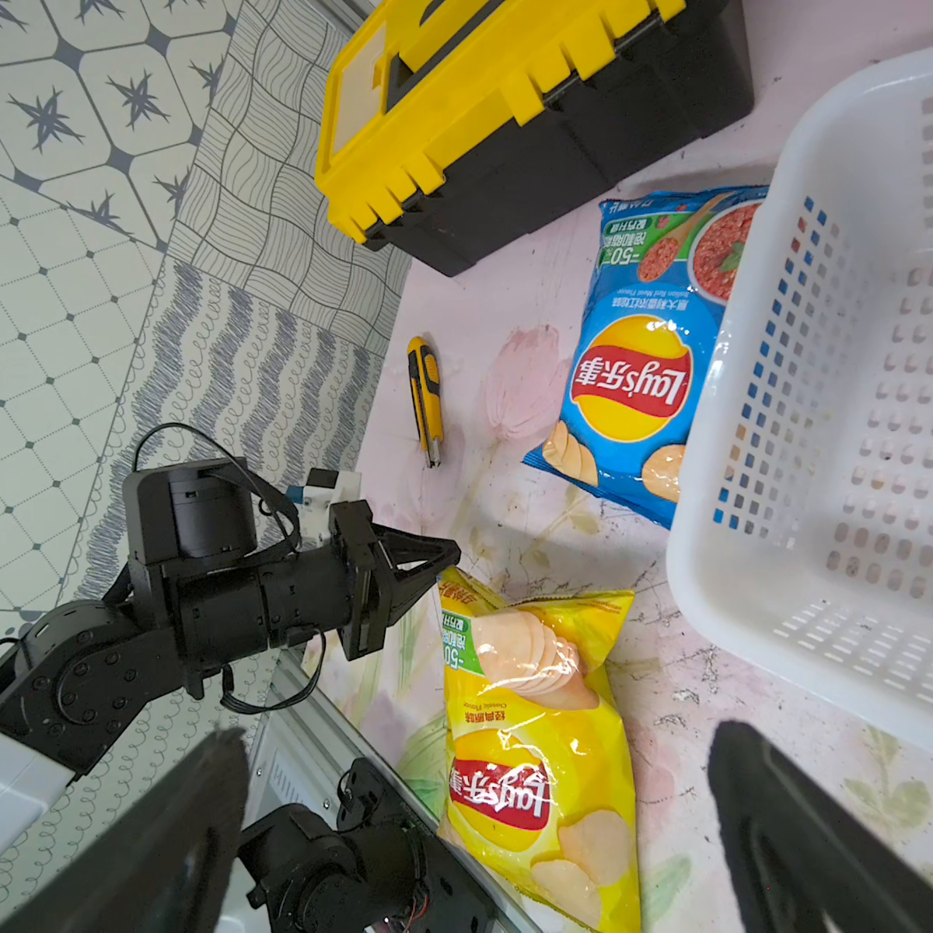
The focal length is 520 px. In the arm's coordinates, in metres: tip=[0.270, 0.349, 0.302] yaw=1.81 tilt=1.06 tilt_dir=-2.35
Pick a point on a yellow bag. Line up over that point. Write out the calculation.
Yellow bag: at (539, 814)
Spot straight below the gripper: (825, 704)
Offset right in the image ~ -0.161 m
Offset up in the image ~ -0.064 m
Image right, in the arm's axes = (cos(yaw), sin(yaw)) = (cos(1.81), sin(1.81)) = (-0.237, 0.972)
Image up, in the arm's axes = (-sin(yaw), cos(yaw)) = (-0.972, -0.237)
Move = offset right * image right + offset up * image up = -0.161 * (-0.237, 0.972) + (-0.064) * (-0.972, -0.237) = (0.100, -0.141) m
Goal = tip + move = (0.270, 0.349) + (0.100, -0.141) = (0.370, 0.208) m
Length of the move = sqrt(0.100**2 + (-0.141)**2) = 0.173 m
Already lined up (within 0.02 m)? 0.173 >= 0.02, so no
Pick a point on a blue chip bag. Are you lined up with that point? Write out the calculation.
Blue chip bag: at (674, 238)
Spot straight below the gripper: (825, 704)
Offset right in the image ~ -0.014 m
Offset up in the image ~ 0.258 m
Image right, in the arm's axes = (cos(yaw), sin(yaw)) = (cos(1.81), sin(1.81)) = (-0.237, 0.972)
Image up, in the arm's axes = (-sin(yaw), cos(yaw)) = (-0.972, -0.237)
Move = offset right * image right + offset up * image up = -0.014 * (-0.237, 0.972) + 0.258 * (-0.972, -0.237) = (-0.247, -0.075) m
Goal = tip + move = (0.270, 0.349) + (-0.247, -0.075) = (0.023, 0.274) m
Length of the move = sqrt((-0.247)**2 + (-0.075)**2) = 0.258 m
Lined up (within 0.02 m)? 0.258 >= 0.02, so no
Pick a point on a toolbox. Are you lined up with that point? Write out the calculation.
Toolbox: at (492, 108)
Spot straight below the gripper: (825, 704)
Offset right in the image ~ -0.099 m
Offset up in the image ~ 0.367 m
Image right, in the arm's axes = (cos(yaw), sin(yaw)) = (cos(1.81), sin(1.81)) = (-0.237, 0.972)
Image up, in the arm's axes = (-sin(yaw), cos(yaw)) = (-0.972, -0.237)
Move = offset right * image right + offset up * image up = -0.099 * (-0.237, 0.972) + 0.367 * (-0.972, -0.237) = (-0.333, -0.183) m
Goal = tip + move = (0.270, 0.349) + (-0.333, -0.183) = (-0.063, 0.166) m
Length of the move = sqrt((-0.333)**2 + (-0.183)**2) = 0.380 m
Lined up (within 0.02 m)? 0.380 >= 0.02, so no
